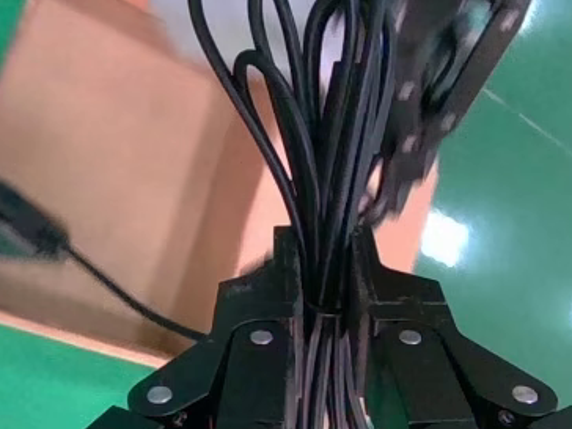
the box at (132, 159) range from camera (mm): 486
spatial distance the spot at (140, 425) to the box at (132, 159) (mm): 407
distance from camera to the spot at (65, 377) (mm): 458
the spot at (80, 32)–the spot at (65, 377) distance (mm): 234
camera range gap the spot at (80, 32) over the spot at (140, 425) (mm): 373
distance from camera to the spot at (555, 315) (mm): 788
